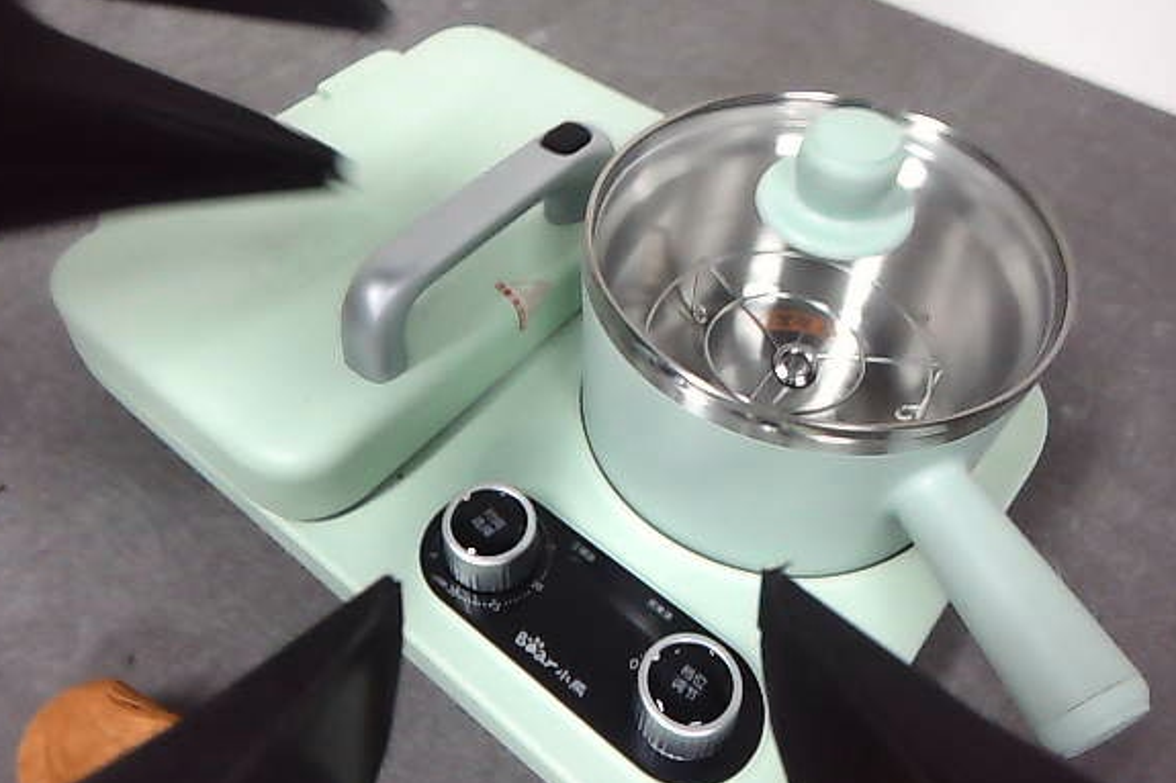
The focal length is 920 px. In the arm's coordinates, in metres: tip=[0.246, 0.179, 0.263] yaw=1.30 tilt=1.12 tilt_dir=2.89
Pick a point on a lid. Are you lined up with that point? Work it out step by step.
Lid: at (812, 315)
Spot straight below the gripper: below the image
Error right in the image ≈ 0.090 m
Error up in the image ≈ 0.213 m
Image right, in the arm's axes = (cos(yaw), sin(yaw)) = (cos(1.30), sin(1.30)) = (0.267, 0.964)
Image up, in the arm's axes = (-sin(yaw), cos(yaw)) = (-0.964, 0.267)
Move = error right × image right + error up × image up = 0.090 × (0.267, 0.964) + 0.213 × (-0.964, 0.267) = (-0.181, 0.144) m
Goal = tip + move = (0.246, 0.179) + (-0.181, 0.144) = (0.065, 0.323) m
Length of the move = √((-0.181)² + 0.144²) = 0.231 m
Lined up (within 0.02 m)? 0.231 ≥ 0.02, so no
